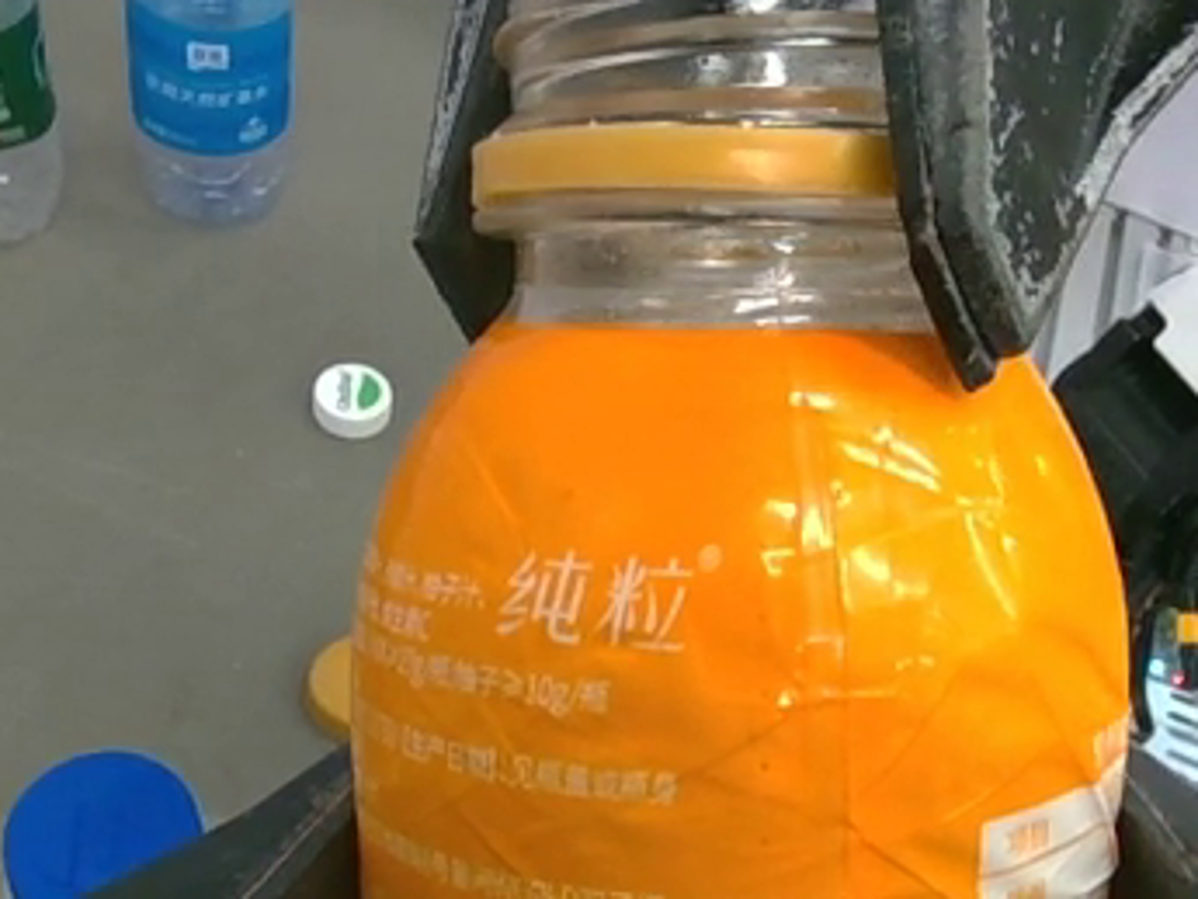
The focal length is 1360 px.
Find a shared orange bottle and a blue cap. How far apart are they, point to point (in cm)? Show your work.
Shared orange bottle: at (748, 626), depth ≈ 8.4 cm
Blue cap: at (98, 817), depth ≈ 21.5 cm
Gap in the image plane ≈ 10.8 cm
Depth gap = 21.5 - 8.4 = 13.1 cm
Straight-line distance = √(gap in the image plane² + depth gap²) = √(10.8² + 13.1²) = 17.0 cm
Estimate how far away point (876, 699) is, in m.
0.09
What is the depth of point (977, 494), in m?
0.09
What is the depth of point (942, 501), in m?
0.09
